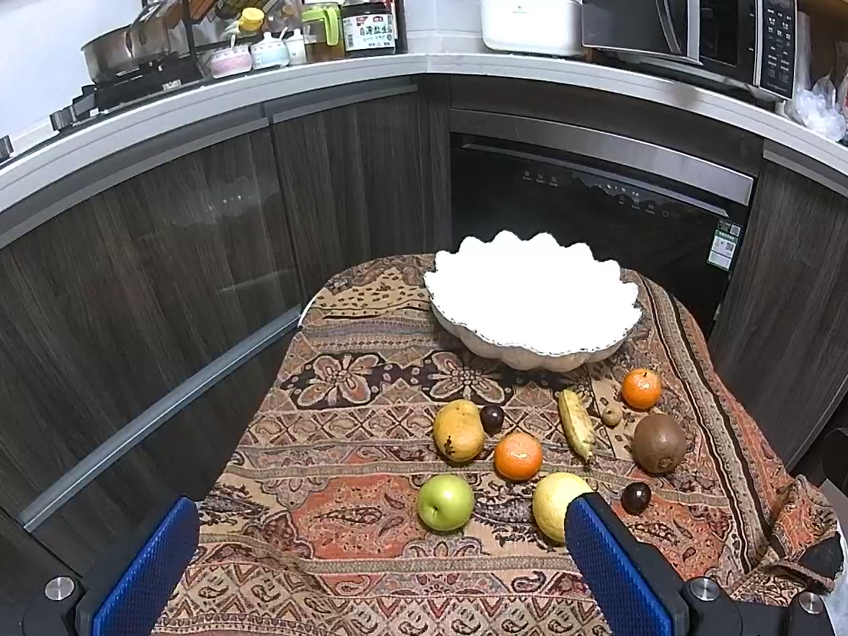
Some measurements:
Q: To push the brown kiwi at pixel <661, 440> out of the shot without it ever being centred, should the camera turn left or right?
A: Left
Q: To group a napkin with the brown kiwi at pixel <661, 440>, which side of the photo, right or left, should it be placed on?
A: Right
